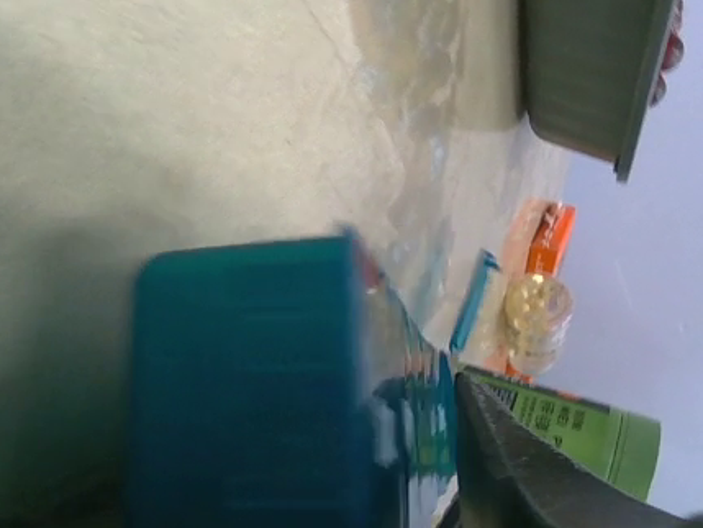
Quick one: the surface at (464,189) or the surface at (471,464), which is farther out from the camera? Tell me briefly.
the surface at (464,189)
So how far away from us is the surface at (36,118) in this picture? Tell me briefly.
About 74 mm.
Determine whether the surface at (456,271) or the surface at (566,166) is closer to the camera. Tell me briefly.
The nearer one is the surface at (456,271).
